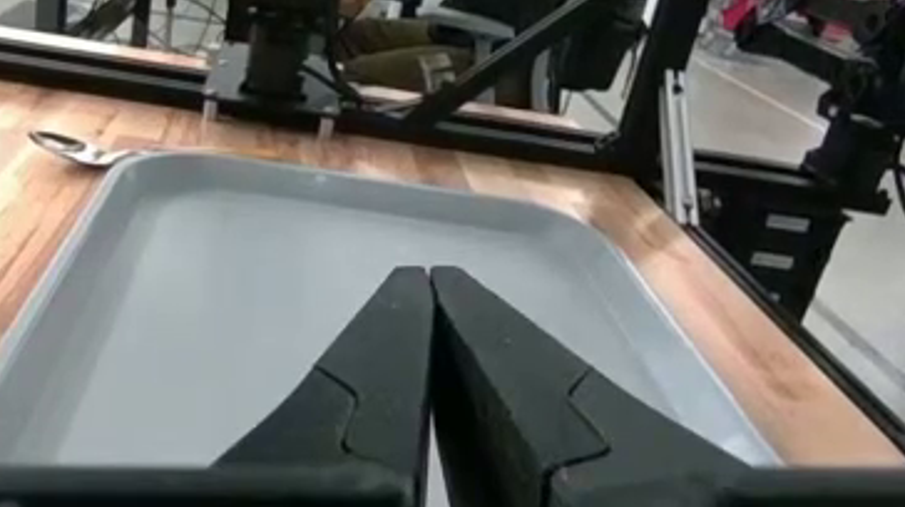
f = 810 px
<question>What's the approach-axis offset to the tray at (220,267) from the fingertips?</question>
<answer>342 mm</answer>
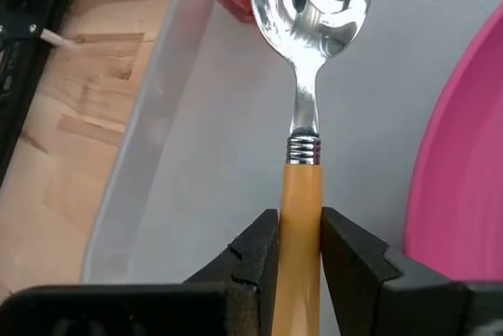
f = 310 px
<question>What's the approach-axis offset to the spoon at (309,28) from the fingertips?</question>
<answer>19 mm</answer>
